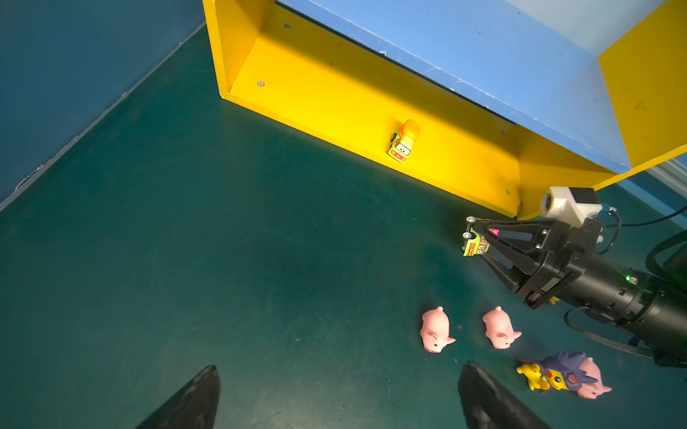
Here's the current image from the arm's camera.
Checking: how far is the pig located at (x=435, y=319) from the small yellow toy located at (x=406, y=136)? About 8.8 in
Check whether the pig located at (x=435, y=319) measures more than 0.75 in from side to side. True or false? True
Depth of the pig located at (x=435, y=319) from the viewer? About 11.1 in
